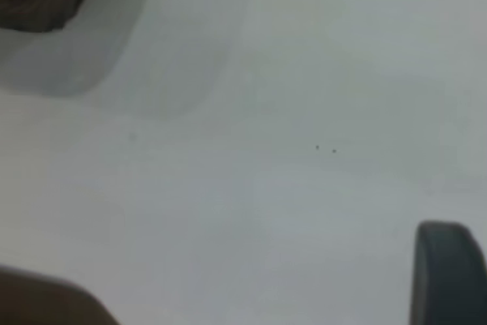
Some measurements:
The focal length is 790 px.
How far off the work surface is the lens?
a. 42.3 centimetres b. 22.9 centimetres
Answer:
a.
